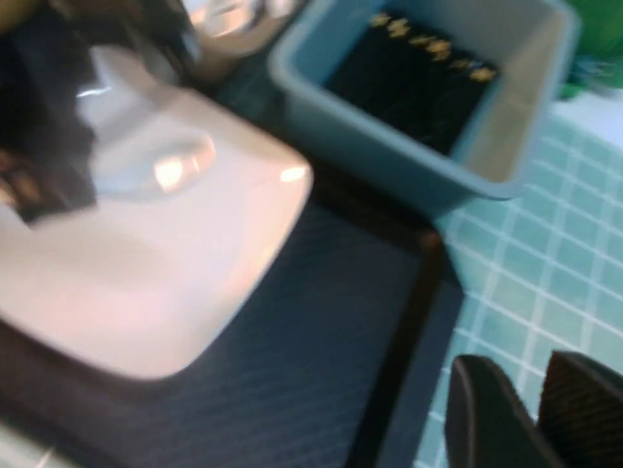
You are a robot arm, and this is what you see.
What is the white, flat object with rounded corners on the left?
A plate
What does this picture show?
A blurry close-up shows a white plate with a shiny object on it in a dark tray, beside a blue-grey open container and a pale green gridded surface, with dark gripper fingers at the lower right.
In this picture, how far from the camera is the plate at [139, 280] (millimetres)?
430
Estimate the extra distance from the camera to point [134, 251] compared with point [63, 46]. Use millimetres.
160
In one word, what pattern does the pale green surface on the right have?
Grid
